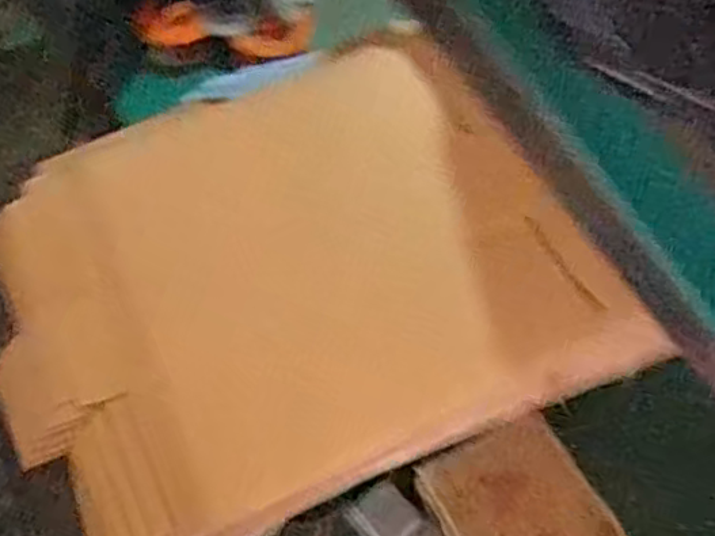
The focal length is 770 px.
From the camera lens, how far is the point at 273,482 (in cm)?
82.8

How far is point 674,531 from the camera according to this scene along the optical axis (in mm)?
1184

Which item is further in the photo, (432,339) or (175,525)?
(432,339)

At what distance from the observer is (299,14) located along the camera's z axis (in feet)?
5.287

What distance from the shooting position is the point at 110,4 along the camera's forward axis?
1575 mm

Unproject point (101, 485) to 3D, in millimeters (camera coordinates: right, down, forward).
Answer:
(-278, 236, 806)

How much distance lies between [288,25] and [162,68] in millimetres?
290

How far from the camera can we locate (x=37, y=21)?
160.3 centimetres

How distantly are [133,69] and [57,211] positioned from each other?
831 millimetres

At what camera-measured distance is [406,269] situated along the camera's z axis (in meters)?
0.931

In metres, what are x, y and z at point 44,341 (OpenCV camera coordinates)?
(-0.359, 0.084, 0.847)

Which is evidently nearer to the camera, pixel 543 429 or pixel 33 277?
pixel 33 277

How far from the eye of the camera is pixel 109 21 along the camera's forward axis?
1.591 metres

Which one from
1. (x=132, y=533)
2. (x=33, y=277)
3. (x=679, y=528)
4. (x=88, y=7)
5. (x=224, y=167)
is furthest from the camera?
(x=88, y=7)

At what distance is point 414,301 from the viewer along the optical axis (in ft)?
3.003

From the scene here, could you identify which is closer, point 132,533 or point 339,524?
point 132,533

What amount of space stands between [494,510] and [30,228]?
767 millimetres

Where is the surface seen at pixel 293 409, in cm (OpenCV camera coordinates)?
(-7.3, 16.0, 86.3)

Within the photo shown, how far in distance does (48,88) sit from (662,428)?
138.7 cm

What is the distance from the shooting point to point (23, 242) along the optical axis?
88.4 cm

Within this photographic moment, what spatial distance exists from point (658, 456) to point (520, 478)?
21.9 cm

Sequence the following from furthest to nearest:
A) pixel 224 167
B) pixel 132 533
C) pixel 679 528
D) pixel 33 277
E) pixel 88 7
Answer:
pixel 88 7 > pixel 679 528 > pixel 224 167 > pixel 33 277 > pixel 132 533

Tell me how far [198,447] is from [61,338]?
0.203 m
